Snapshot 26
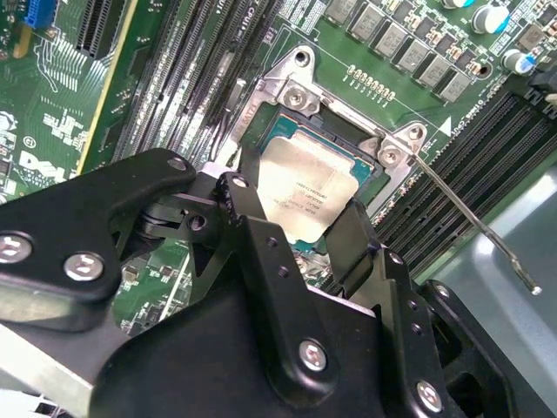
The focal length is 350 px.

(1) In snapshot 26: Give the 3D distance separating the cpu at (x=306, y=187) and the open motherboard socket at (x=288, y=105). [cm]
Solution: 3.4cm
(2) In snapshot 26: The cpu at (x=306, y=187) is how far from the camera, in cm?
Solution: 14.4cm
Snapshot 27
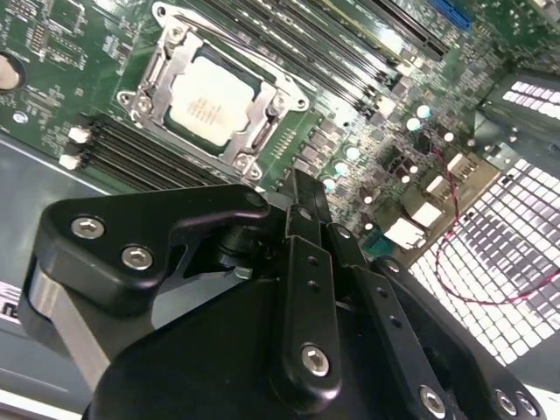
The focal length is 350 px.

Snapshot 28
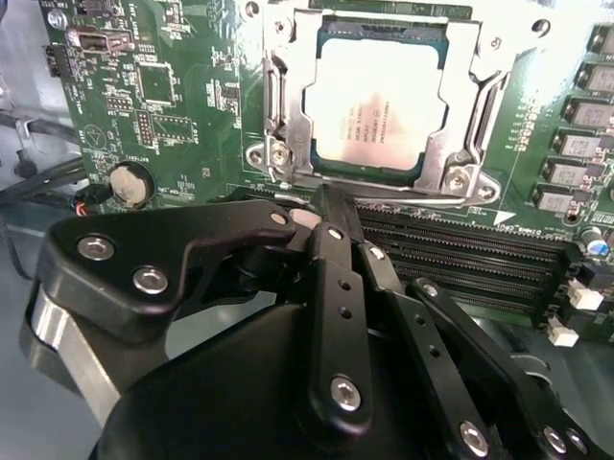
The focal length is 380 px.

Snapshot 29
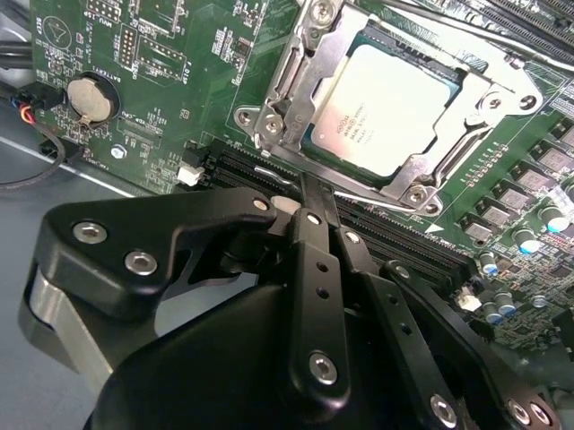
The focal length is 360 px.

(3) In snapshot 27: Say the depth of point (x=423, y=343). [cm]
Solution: 9.9cm
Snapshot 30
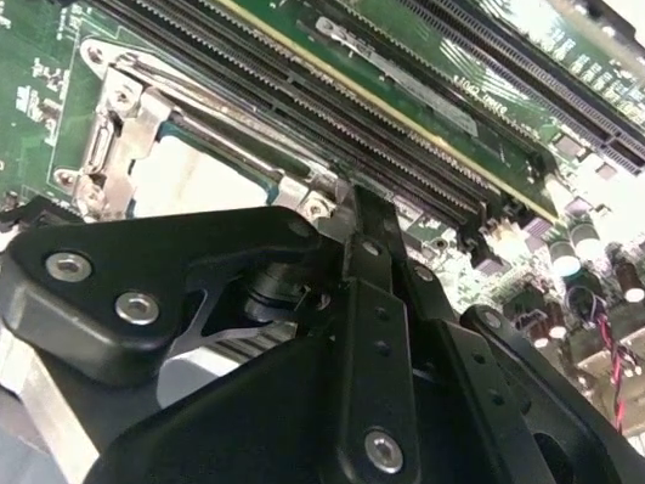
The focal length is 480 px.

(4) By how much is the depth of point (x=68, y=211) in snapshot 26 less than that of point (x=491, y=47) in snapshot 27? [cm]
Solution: 13.5cm
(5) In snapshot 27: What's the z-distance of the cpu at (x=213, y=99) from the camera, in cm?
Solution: 21.0cm
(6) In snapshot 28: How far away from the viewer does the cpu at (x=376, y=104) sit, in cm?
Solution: 13.4cm
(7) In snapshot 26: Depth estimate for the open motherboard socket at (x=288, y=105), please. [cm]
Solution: 13.2cm
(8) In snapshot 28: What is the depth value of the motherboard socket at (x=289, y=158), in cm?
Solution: 15.6cm
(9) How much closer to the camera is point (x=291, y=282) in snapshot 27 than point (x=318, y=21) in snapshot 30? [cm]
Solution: 3.4cm
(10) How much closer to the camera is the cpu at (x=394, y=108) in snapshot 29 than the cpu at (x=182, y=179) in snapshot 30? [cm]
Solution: 2.9cm
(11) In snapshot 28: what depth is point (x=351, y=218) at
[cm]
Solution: 14.0cm
